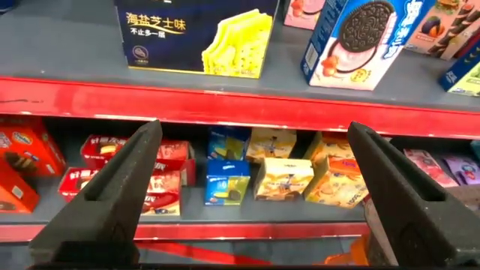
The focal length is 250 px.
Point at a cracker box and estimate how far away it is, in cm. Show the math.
Pixel: (196, 37)
Edges: (123, 39), (268, 39)
Size in pixels = 268 - 123 = 145 px
Actual size ≈ 14.5 cm
Depth = focal length * actual size / size in pixels = 250 * 14.5 / 145 = 25.0 cm
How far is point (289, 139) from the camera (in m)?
0.607
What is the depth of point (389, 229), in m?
0.090
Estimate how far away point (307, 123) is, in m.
0.293
